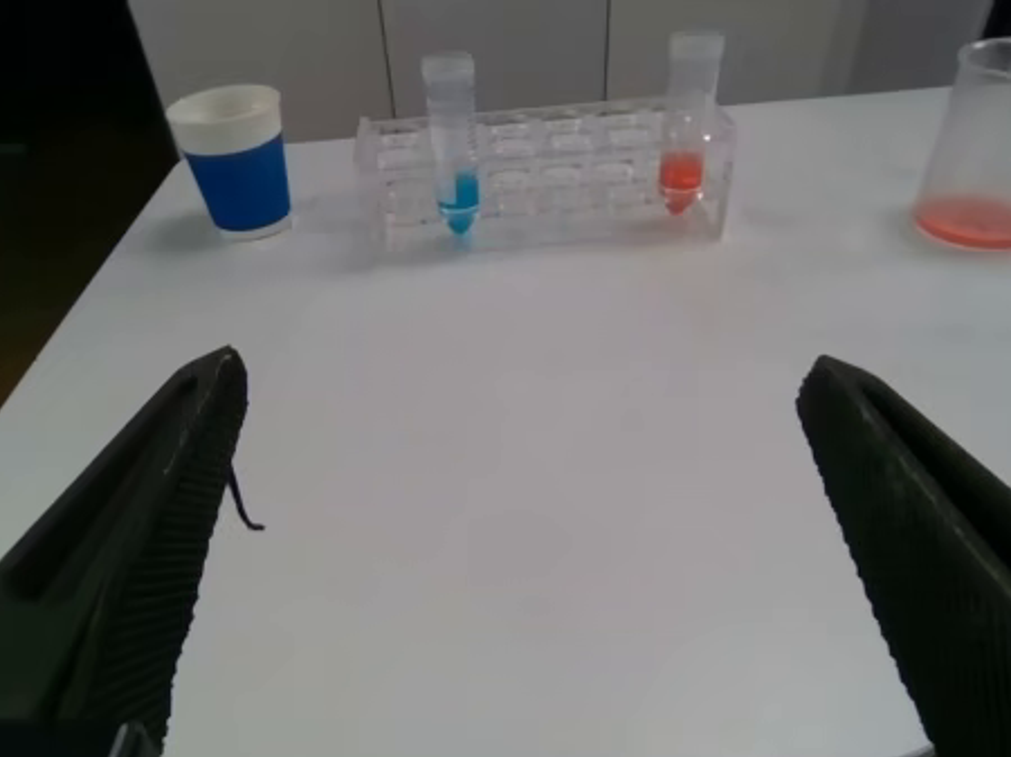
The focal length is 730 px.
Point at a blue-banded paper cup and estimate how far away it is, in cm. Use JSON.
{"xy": [225, 122], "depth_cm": 47.5}
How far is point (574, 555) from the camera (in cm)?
30.1
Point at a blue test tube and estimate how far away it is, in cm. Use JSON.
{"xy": [445, 66], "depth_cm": 43.5}
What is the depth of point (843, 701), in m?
0.246
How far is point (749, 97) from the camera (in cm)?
118.2
